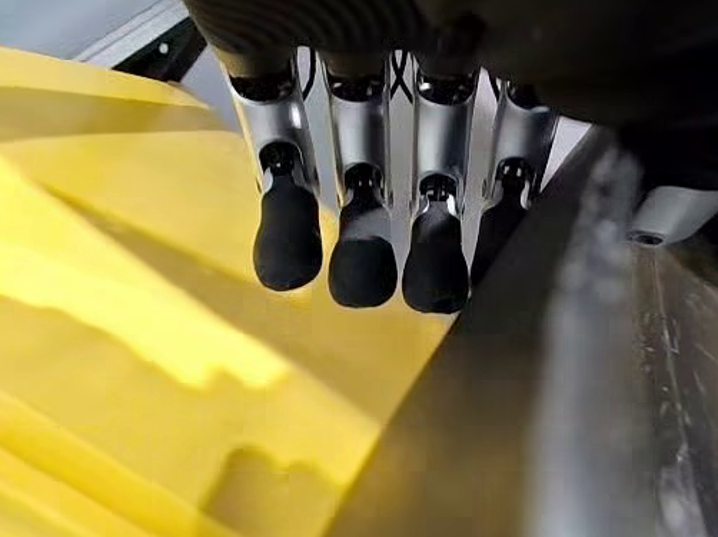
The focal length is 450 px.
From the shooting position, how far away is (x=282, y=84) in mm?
92

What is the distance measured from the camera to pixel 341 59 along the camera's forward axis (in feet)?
0.286

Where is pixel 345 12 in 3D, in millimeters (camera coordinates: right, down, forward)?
(-2, -37, 67)

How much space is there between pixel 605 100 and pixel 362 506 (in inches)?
2.40

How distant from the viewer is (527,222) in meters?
0.068

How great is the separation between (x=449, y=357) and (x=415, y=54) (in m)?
0.052

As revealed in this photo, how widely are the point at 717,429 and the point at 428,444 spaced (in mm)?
151

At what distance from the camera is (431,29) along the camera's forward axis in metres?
0.064

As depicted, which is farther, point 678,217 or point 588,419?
point 678,217

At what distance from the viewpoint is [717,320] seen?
17.8 cm

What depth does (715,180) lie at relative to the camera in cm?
5.9

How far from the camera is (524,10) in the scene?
0.040 meters

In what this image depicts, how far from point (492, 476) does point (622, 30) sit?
0.151ft

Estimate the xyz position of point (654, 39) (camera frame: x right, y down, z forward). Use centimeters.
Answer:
(2.8, -2.2, 4.2)

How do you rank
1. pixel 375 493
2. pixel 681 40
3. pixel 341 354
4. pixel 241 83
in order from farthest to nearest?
pixel 341 354
pixel 241 83
pixel 375 493
pixel 681 40

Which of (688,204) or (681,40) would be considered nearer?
(681,40)

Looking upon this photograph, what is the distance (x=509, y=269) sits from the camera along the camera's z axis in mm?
63

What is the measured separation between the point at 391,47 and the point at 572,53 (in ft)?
0.146

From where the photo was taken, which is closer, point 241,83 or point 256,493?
point 241,83

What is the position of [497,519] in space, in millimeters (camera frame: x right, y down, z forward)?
(14, 25, 43)

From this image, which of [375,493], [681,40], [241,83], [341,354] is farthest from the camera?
[341,354]

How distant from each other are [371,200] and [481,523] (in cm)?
9.9

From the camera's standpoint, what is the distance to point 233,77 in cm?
8.4
